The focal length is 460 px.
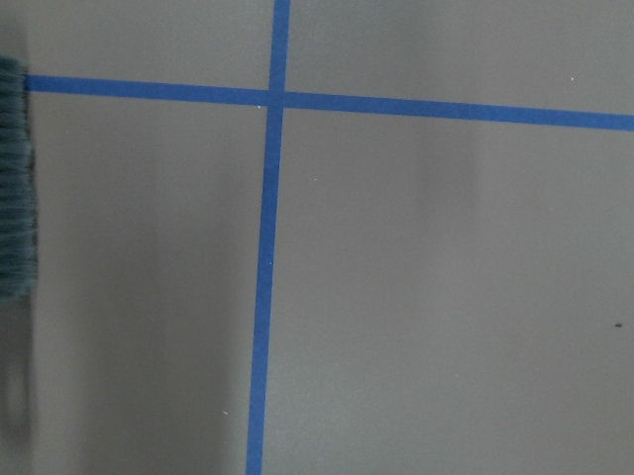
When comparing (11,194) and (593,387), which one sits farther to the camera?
(593,387)

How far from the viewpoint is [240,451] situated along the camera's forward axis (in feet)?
0.964

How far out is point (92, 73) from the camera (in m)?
0.282

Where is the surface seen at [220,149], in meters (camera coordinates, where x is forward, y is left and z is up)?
(0.286, 0.061, 0.054)

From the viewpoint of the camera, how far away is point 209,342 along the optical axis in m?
0.291

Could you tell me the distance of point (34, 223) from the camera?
28.4cm

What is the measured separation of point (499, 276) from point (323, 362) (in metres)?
0.126

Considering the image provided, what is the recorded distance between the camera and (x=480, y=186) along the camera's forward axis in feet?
0.961

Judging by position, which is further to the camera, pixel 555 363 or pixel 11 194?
pixel 555 363

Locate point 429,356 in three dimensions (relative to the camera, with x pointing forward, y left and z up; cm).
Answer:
(29.6, -7.2, -7.8)

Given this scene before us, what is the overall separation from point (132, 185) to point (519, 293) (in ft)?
0.839

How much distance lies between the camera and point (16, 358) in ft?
0.943

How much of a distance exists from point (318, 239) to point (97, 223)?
0.138 metres

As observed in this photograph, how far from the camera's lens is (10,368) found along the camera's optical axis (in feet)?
0.943

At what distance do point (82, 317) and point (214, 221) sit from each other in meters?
0.103

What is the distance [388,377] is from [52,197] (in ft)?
0.790

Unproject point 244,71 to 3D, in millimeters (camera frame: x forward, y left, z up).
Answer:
(285, 46, 102)

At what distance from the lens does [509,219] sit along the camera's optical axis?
11.58 inches

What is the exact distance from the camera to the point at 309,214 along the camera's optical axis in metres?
0.290

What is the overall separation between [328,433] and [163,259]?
0.153 meters
